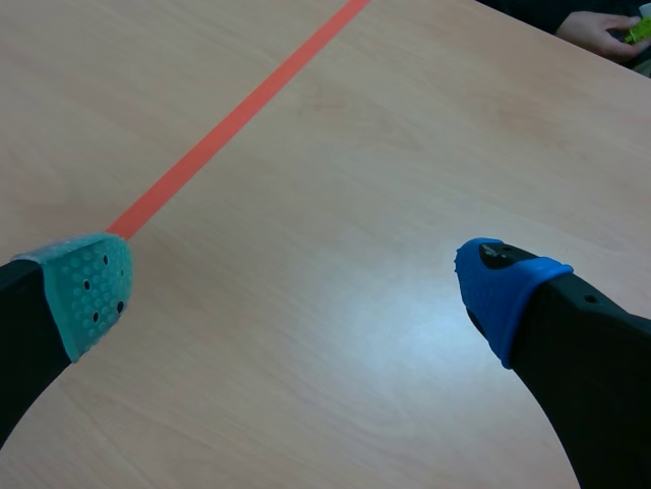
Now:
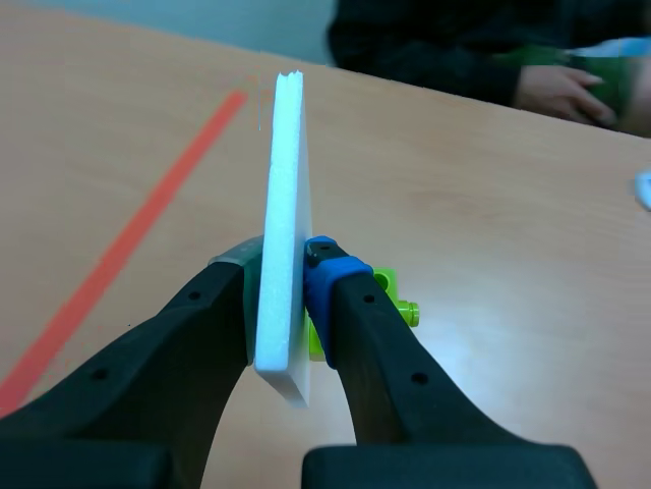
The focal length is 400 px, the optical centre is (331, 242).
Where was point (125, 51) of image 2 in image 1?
out of view
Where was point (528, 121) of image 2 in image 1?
[625, 76]
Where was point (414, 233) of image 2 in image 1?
[498, 142]
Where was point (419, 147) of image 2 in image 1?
[518, 75]
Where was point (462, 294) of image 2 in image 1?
[527, 196]
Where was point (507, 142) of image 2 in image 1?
[599, 89]
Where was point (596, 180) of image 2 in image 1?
out of view
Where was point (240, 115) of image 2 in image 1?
[366, 14]
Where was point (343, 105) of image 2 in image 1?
[458, 25]
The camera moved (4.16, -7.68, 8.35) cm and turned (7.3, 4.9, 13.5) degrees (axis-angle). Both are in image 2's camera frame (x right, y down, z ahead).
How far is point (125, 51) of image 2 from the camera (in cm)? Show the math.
Same point in image 1: out of view, so can't triangulate
Depth by eye ≈ 51.0 cm
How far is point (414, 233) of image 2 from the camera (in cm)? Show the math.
Same point in image 1: (498, 142)
Lens distortion: small
Corrected for the turn = (498, 142) rotated by (-7.3, -4.9, -13.5) degrees = (435, 166)
Disparity in y = 166 - 233 = -67 px
Pixels from centre = 166 - 242 = -76 px
Depth = (focal length · move down - pixels from centre · move ahead) / disparity = (400 · (-7.68) - (-76) · 8.35) / (-67) = (-3072 - (-634.6)) / (-67) = -2437.4 / (-67) = 36.4 cm
